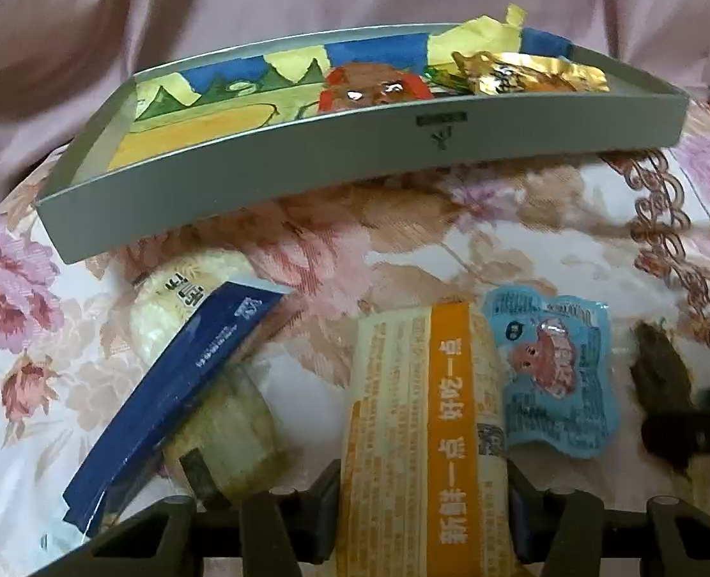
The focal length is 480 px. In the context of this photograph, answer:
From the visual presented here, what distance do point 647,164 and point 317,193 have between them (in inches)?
8.06

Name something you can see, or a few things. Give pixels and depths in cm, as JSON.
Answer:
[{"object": "tray", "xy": [353, 171], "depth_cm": 21.3}, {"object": "gold wrapper", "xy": [535, 75], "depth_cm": 27.2}]

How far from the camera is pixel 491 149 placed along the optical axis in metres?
0.222

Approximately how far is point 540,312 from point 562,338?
0.062 feet

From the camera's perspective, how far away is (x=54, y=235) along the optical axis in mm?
189

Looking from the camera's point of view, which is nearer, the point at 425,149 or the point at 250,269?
the point at 425,149

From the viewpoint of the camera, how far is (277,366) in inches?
8.95

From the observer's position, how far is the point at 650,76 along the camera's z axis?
254mm

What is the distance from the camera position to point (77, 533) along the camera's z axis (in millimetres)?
149

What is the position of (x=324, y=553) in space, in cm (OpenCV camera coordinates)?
(-0.8, 5.8, 9.4)

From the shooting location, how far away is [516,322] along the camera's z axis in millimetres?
220

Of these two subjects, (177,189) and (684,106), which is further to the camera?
(684,106)

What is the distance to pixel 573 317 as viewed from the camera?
0.220 m

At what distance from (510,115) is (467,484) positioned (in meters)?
0.174

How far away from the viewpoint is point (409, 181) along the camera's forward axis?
0.840 feet

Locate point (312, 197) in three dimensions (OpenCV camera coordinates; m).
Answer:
(-0.024, -0.050, 0.261)

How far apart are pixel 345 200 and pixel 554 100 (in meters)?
0.123

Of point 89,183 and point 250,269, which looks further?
point 250,269
